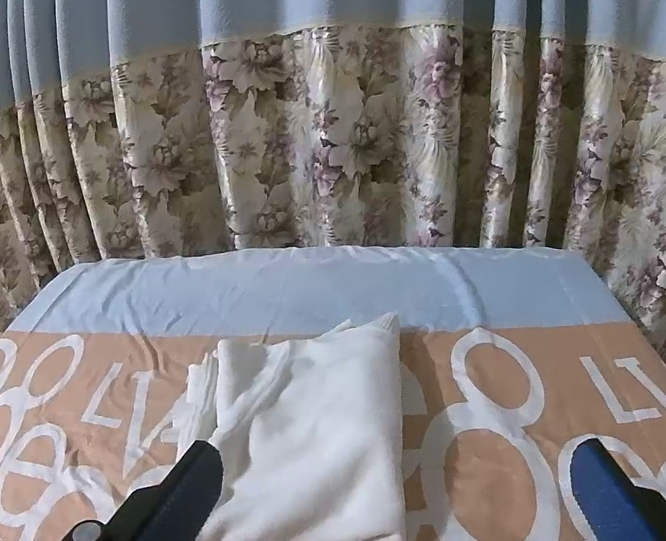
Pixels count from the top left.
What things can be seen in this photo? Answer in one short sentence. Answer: A folded white cloth, a patterned sheet, floral curtains and two dark gripper fingers are in view.
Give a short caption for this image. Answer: Gripper reaching toward folded white fabric
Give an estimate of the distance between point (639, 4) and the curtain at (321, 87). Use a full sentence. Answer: The distance separating point (639, 4) and the curtain at (321, 87) is roughly 0.667 m.
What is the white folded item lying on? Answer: An orange-and-blue patterned sheet
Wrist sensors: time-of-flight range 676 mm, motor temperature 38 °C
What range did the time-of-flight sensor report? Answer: 676 mm
